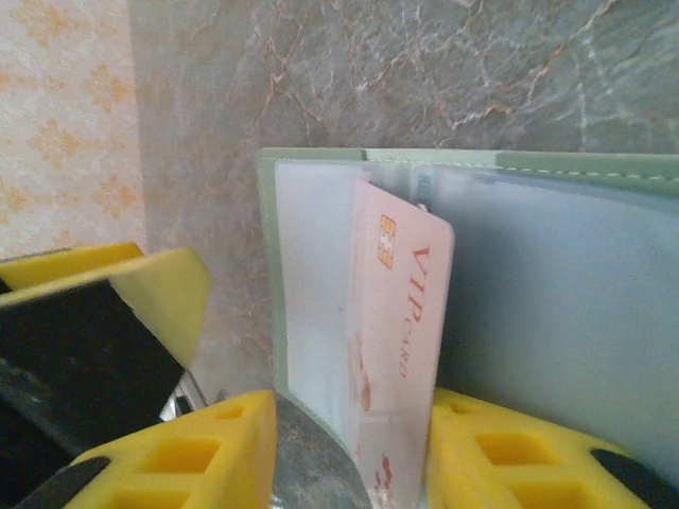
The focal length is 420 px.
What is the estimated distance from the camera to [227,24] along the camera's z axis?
0.704 feet

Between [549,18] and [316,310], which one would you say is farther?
[316,310]

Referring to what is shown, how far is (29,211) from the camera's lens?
1.709ft

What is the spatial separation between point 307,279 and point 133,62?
51.1cm

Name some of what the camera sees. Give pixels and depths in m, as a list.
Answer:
- open card holder (574, 170): 0.073 m
- pink credit card (398, 319): 0.094 m

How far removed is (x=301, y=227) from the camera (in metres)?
0.157

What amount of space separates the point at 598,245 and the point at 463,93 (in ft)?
0.145

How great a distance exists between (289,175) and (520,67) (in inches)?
3.92

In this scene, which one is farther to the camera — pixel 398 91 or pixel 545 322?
pixel 398 91

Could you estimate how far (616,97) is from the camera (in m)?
0.066

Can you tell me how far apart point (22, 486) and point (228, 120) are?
0.599 feet

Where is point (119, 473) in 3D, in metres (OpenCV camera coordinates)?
(-0.033, 0.033, 0.060)

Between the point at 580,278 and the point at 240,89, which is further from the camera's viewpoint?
the point at 240,89

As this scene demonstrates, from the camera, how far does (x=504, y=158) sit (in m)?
0.084

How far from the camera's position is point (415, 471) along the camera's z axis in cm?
9.2

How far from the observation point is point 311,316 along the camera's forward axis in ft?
0.522

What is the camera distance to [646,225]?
2.49 inches

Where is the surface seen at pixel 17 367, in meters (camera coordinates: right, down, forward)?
(-0.078, 0.028, 0.098)
